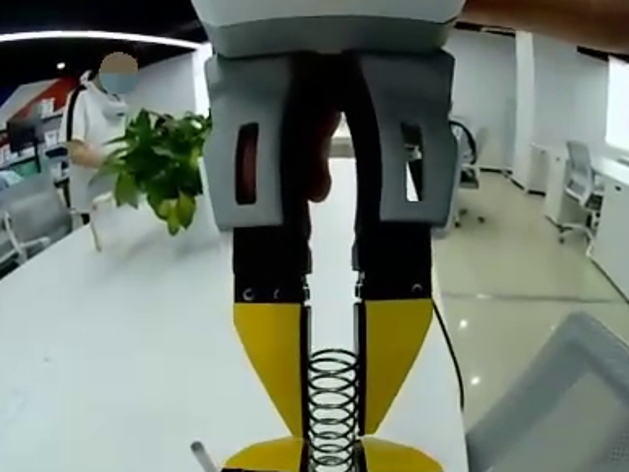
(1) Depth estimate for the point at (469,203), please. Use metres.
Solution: Around 3.634 m
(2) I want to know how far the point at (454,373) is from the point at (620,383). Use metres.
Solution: Around 0.219 m
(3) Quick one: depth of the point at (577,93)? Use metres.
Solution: Around 3.287 m
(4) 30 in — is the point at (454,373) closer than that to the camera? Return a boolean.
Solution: True
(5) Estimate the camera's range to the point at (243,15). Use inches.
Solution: Around 3.2 in
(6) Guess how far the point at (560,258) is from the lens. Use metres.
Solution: Around 2.253 m
